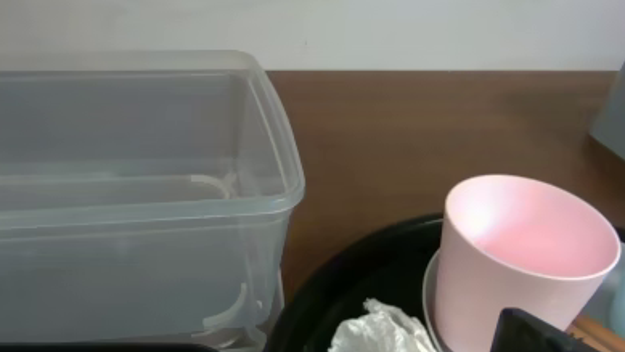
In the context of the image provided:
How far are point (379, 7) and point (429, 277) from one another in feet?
1.26

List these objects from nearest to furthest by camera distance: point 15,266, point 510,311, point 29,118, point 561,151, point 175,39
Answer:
point 510,311 < point 15,266 < point 29,118 < point 561,151 < point 175,39

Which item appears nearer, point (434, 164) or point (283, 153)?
point (283, 153)

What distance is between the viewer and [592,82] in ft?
2.24

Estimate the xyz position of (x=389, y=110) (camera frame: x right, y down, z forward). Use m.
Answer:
(0.080, -0.070, 0.568)

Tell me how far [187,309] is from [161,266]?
3.7cm

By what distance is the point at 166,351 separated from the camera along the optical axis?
23.5 centimetres

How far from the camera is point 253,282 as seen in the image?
0.885 ft

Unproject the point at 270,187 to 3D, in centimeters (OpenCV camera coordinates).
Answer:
(-2.4, 0.6, 29.3)

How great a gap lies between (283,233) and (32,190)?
239 millimetres

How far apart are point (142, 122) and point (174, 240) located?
0.18 m

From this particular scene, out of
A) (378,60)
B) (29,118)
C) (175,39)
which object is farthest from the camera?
(378,60)

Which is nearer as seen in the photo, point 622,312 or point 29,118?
point 622,312

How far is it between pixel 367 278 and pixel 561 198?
4.78 inches

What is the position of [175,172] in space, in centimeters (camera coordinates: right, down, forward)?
(-11.2, -0.3, 41.5)

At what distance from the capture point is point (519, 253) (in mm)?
307

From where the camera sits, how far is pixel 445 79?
0.65 meters

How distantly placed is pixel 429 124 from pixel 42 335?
41.2 centimetres

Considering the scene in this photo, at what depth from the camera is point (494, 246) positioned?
0.31 meters

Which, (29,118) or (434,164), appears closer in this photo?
(29,118)

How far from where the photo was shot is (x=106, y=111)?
37.5 centimetres

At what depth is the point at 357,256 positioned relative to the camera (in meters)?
0.34

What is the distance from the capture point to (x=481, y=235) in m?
0.31
